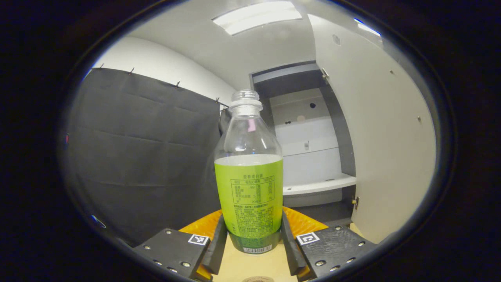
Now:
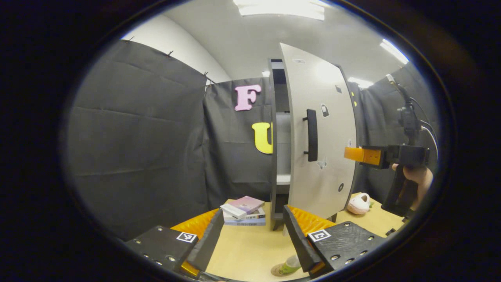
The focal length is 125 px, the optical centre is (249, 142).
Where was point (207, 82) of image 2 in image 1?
[221, 107]
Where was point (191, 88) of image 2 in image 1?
[206, 114]
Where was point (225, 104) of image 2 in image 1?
hidden
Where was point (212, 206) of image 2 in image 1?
hidden
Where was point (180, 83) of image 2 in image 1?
[194, 111]
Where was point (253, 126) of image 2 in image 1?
hidden
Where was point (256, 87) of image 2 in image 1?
hidden
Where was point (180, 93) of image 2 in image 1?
[195, 121]
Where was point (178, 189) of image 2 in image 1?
[197, 205]
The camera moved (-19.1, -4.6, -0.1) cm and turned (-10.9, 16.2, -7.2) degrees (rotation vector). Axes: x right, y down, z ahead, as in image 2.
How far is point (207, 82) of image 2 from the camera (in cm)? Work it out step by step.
Match in image 1: (221, 107)
Lens distortion: too large to triangulate
Depth ≈ 133.8 cm
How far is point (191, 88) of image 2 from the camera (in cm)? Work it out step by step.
Match in image 1: (206, 114)
Lens distortion: too large to triangulate
Depth ≈ 105.2 cm
